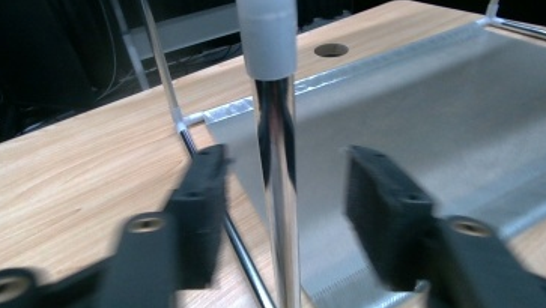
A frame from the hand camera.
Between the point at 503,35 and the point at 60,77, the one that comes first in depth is the point at 503,35.
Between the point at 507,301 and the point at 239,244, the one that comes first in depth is the point at 507,301.
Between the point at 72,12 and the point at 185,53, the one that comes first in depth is the point at 72,12.
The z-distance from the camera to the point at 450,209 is 25 centimeters.
